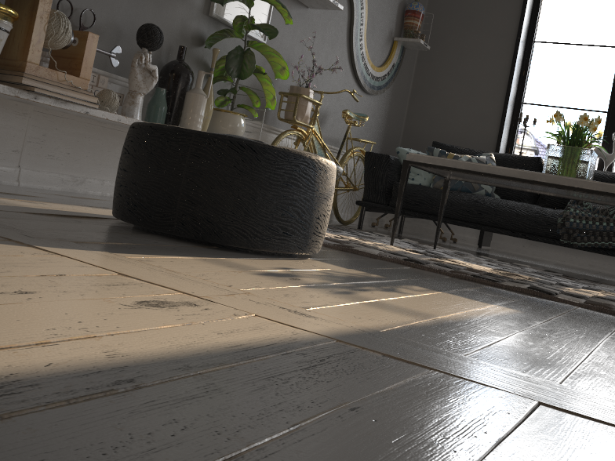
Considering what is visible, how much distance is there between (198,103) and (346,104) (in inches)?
88.3

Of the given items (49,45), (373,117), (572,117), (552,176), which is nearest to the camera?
(49,45)

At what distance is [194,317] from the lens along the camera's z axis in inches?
42.5

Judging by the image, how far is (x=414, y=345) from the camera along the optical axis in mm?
1190

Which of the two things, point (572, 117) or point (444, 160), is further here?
point (572, 117)

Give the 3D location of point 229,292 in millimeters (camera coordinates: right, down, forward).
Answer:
(-150, 118, 1357)

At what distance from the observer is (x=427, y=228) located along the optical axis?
6.50 metres

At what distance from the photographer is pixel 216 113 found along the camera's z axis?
3849mm

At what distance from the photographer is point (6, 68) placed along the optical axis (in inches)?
107

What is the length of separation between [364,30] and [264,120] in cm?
147

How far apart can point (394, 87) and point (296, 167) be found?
175 inches

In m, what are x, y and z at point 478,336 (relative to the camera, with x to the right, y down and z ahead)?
(0.34, 0.21, 1.41)

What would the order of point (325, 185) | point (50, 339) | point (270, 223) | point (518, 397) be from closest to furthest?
point (50, 339) < point (518, 397) < point (270, 223) < point (325, 185)

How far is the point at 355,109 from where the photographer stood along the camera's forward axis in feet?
18.8

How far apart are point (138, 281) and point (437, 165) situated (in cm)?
236

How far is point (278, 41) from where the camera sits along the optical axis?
180 inches

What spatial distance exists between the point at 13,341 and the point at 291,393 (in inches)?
12.2

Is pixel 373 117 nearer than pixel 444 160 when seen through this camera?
No

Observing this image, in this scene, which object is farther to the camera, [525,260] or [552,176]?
[525,260]

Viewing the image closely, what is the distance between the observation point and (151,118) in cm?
345

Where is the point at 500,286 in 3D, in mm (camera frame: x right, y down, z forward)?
(720, 208, 2591)

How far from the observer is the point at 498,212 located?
451 centimetres

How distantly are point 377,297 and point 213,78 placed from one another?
2.55m
